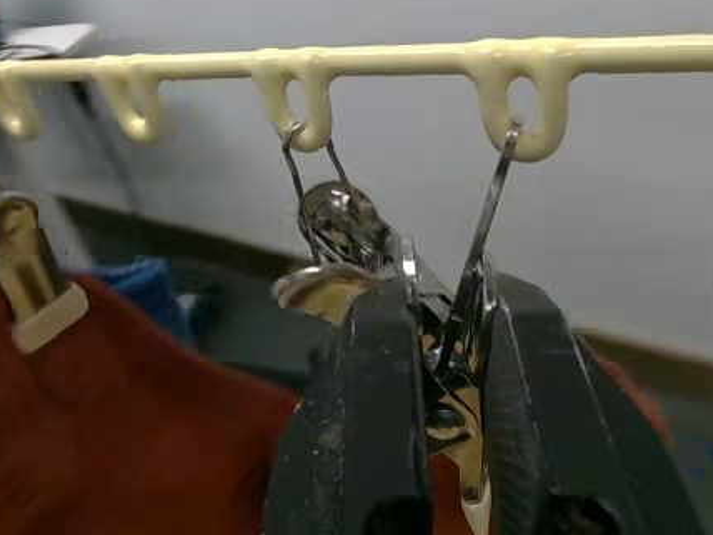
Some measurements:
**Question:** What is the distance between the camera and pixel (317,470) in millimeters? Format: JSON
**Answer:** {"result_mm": 64}

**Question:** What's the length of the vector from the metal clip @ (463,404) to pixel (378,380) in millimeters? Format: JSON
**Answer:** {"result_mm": 32}

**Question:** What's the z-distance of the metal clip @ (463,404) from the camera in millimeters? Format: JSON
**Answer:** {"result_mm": 99}

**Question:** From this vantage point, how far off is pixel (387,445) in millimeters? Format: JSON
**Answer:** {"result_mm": 64}

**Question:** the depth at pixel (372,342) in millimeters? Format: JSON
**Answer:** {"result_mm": 77}

